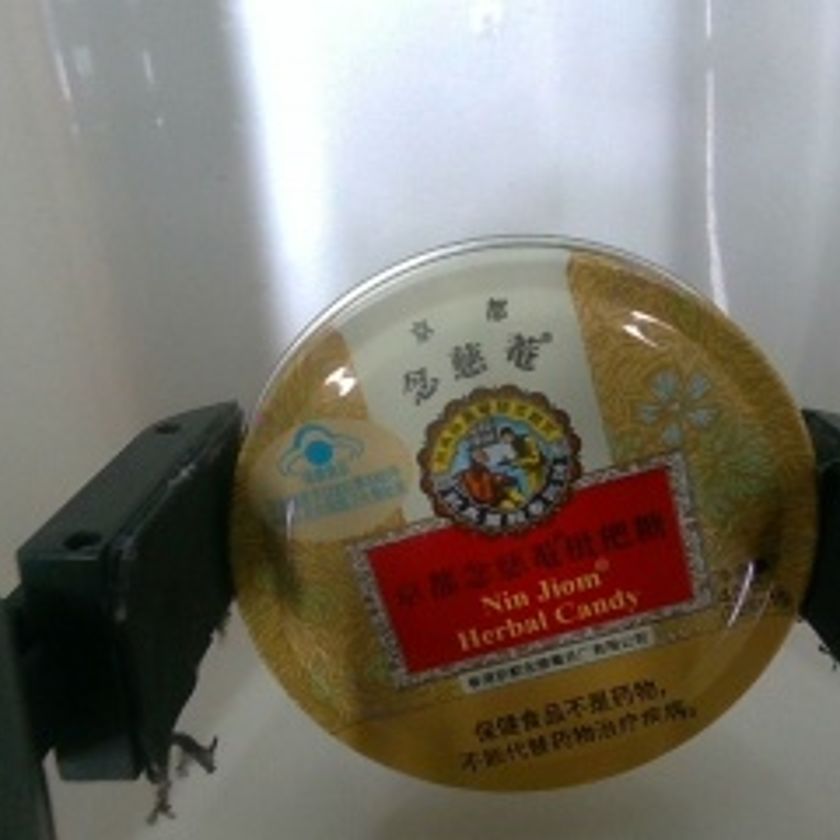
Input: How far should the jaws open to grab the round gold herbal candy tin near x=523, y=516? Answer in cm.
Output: Approx. 6.7 centimetres.
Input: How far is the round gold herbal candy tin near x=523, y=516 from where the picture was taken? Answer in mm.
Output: Approx. 84 millimetres.
